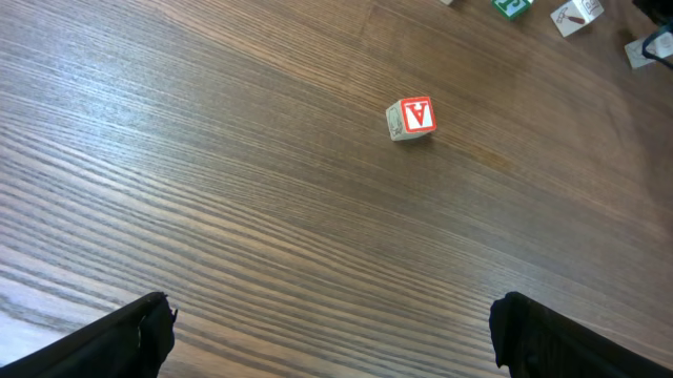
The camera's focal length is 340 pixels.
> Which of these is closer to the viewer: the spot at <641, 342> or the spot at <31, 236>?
The spot at <31, 236>
